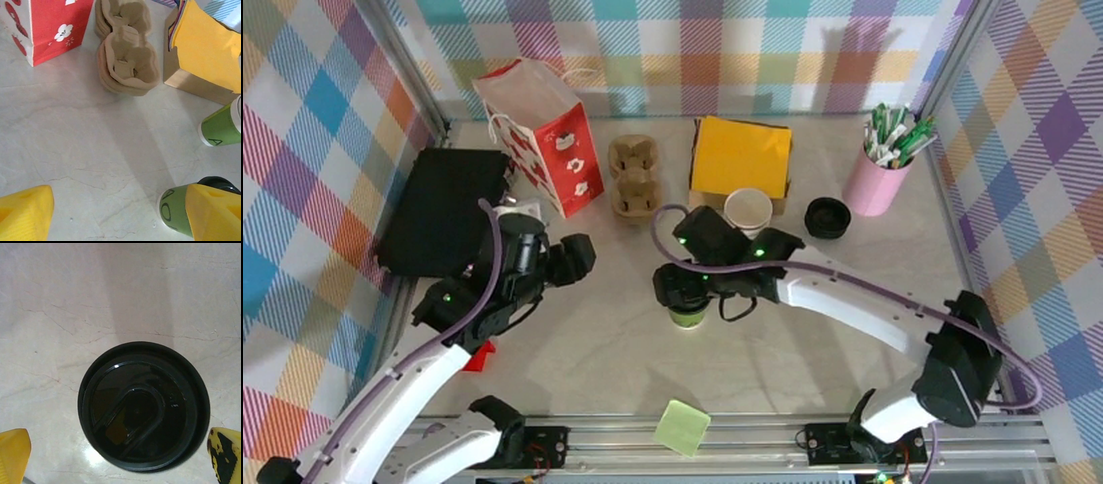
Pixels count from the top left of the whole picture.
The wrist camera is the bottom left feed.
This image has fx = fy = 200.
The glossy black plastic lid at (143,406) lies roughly 3.2 cm from the fingertips.
